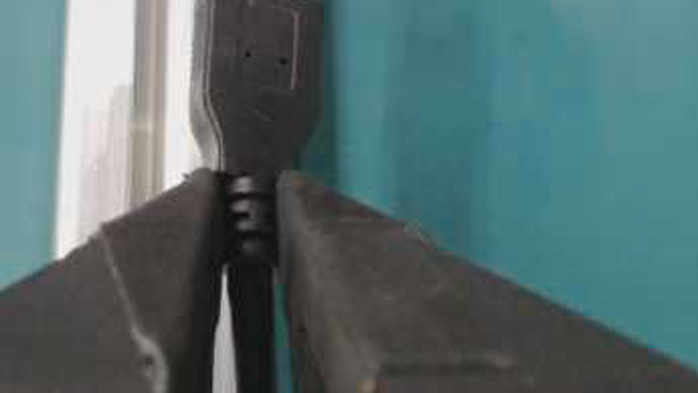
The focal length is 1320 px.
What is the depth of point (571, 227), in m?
0.235
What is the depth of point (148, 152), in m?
0.202
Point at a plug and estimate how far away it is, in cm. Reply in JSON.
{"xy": [262, 63], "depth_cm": 16.6}
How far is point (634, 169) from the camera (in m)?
0.241
